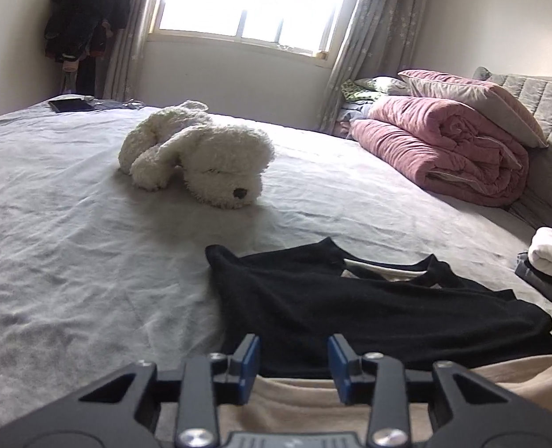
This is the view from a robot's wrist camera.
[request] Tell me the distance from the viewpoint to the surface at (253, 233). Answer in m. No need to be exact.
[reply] Approximately 0.39 m.
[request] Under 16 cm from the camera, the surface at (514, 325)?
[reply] No.
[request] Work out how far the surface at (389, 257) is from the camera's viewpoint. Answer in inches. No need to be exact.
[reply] Approximately 17 in.
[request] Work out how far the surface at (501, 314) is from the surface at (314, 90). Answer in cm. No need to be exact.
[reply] Approximately 235 cm.
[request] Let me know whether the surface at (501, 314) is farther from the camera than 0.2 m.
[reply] Yes.
